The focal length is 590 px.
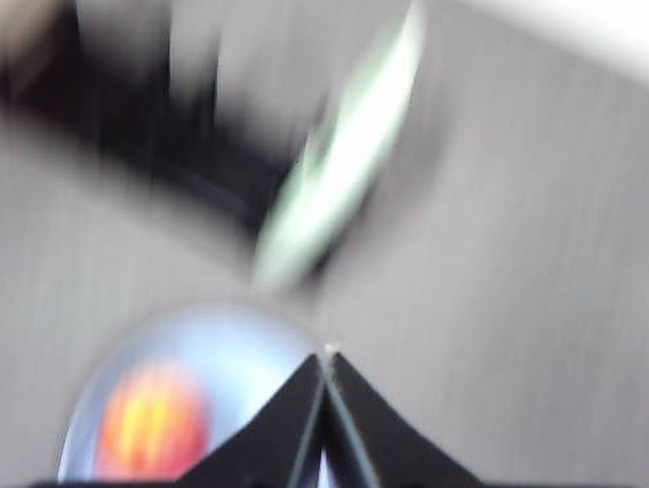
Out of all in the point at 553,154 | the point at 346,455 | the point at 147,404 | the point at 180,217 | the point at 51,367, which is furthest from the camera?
the point at 553,154

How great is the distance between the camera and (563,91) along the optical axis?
0.666m

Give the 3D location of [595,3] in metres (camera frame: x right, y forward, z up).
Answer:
(0.306, 0.672, 0.271)

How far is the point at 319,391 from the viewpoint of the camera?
10.8 cm

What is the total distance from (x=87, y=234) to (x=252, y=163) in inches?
6.21

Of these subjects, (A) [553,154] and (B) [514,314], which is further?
(A) [553,154]

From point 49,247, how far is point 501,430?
0.404 meters

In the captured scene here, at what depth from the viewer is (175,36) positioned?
0.616 m

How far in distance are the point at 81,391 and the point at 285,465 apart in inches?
16.41

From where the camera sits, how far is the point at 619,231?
1.946 ft

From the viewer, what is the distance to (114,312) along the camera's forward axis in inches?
18.92

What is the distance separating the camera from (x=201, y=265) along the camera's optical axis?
51.0 cm

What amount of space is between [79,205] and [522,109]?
0.461 m

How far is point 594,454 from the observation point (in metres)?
0.486

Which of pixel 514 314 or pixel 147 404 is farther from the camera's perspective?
pixel 514 314

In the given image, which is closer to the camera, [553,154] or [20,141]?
[20,141]

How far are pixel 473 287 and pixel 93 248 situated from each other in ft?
1.102

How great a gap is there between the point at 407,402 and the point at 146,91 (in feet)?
1.227

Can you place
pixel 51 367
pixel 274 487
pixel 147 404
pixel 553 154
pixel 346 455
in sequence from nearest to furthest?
pixel 274 487 < pixel 346 455 < pixel 147 404 < pixel 51 367 < pixel 553 154

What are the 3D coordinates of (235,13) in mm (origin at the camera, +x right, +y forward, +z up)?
(-96, 643, 248)

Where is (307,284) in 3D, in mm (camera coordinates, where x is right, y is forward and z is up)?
(-15, 517, -35)

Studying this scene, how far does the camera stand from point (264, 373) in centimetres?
47.7

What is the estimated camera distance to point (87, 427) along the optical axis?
0.439 meters
